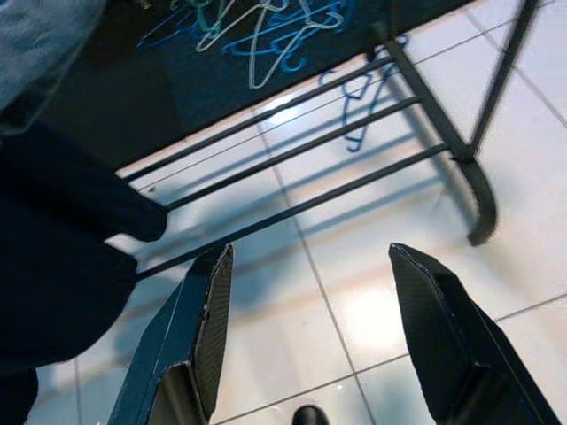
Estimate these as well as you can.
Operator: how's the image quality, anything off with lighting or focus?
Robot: It's a bit soft and grainy, with dark areas on the left and bright glare on the right.
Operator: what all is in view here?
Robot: Clothes hangers, dark hanging fabric, a black metal rack, a dark mat, a tiled floor and two gripper fingers.
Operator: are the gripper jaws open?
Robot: Yes, the two jaws are spread apart with a gap between them.
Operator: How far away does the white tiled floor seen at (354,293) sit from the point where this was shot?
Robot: 62.9 cm
